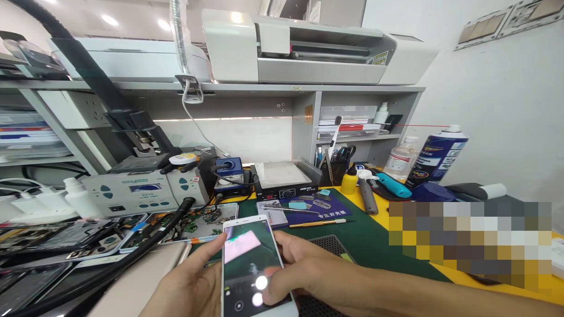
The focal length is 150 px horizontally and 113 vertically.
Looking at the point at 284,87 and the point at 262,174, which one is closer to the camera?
the point at 284,87

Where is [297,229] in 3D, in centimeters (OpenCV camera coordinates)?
(2.9, 18.1, 28.0)

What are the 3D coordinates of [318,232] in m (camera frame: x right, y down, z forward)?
(0.067, 0.183, 0.273)

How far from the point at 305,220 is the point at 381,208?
7.09 inches

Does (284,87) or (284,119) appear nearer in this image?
(284,87)

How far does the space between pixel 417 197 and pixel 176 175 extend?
0.541 m

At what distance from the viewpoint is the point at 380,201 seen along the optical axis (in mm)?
356

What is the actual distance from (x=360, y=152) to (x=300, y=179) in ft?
1.226

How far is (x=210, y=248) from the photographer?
0.157 metres

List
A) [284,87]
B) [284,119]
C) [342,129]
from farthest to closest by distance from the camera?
[284,119]
[342,129]
[284,87]

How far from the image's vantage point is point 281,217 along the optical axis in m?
0.301

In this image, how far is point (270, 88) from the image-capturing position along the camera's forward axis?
0.328m

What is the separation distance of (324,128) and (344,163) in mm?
142

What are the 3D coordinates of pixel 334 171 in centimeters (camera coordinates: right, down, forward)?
(14.9, 4.8, 41.9)

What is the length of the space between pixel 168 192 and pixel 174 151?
136mm

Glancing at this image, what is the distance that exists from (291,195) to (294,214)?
2.38 inches

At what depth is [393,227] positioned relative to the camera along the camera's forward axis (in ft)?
0.953

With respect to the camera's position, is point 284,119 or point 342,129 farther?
point 284,119

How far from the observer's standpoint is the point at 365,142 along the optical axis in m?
0.598

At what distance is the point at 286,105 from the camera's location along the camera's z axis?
51.1 centimetres

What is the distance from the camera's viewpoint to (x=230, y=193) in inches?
14.71

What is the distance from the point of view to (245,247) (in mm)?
188

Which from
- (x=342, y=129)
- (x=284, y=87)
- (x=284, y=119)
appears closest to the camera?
(x=284, y=87)
